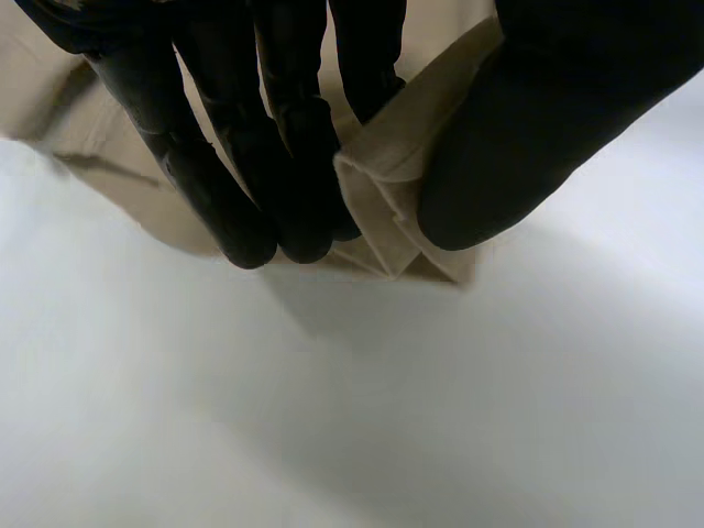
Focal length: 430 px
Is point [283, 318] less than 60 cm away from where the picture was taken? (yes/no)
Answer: yes
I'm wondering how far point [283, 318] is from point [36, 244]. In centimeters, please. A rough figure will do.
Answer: 22
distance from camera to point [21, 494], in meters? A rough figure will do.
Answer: 0.29
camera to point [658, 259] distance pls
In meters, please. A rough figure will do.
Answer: 0.28
